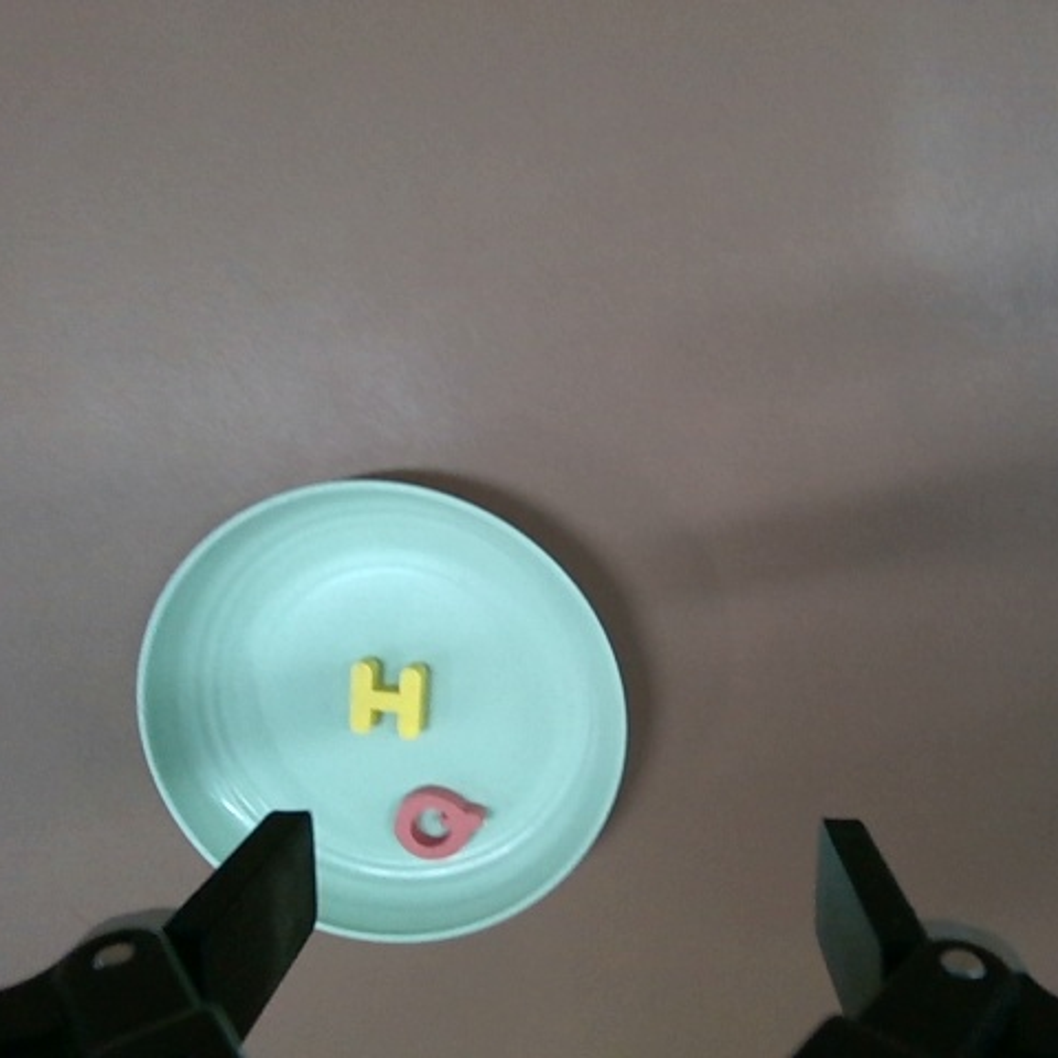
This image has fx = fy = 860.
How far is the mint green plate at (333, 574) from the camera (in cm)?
34.4
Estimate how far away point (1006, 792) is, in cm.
37.3
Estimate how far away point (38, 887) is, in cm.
39.2
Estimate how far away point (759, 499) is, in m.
0.35
